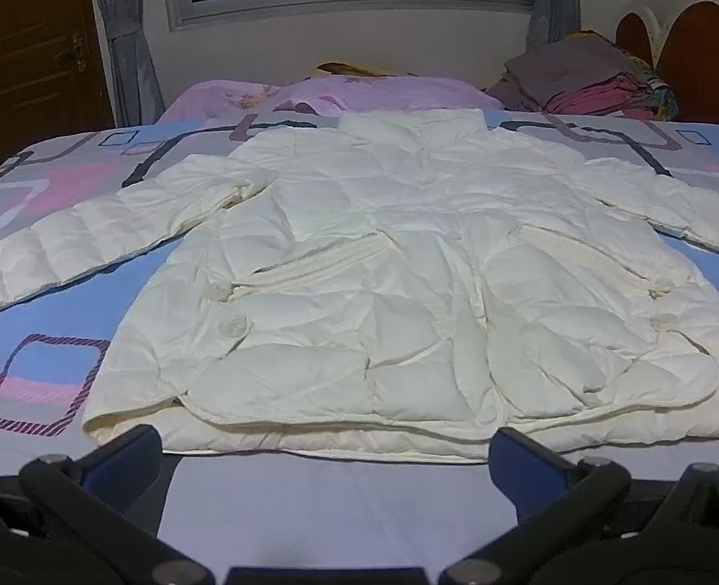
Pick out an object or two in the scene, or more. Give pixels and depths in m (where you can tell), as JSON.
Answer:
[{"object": "cream quilted puffer jacket", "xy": [408, 285], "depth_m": 0.370}, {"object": "bed", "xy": [4, 379], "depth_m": 0.331}, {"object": "wooden door", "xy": [23, 2], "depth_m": 1.583}, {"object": "pink blanket", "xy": [313, 92]}]

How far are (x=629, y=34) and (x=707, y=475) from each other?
2.33 m

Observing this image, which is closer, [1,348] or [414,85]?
[1,348]

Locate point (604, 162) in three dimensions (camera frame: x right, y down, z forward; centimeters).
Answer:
(34.0, -18.0, 62.1)

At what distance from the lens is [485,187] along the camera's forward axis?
553 mm

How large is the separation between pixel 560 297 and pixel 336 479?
20.6 centimetres

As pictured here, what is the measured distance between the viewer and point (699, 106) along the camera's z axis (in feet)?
4.54

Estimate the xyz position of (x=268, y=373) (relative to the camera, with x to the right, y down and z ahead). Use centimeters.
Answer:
(-5.6, 5.0, 30.1)

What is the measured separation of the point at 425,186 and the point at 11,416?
0.48 metres

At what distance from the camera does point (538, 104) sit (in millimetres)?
1600

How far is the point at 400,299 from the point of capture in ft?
1.18

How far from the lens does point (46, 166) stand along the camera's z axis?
73.1cm

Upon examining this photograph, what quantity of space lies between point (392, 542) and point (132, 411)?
178 millimetres

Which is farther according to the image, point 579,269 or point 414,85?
point 414,85

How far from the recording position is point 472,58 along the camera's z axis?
2.01 m

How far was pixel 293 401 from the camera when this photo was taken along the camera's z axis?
11.30 inches

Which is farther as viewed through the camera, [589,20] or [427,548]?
[589,20]

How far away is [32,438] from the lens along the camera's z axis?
287 mm
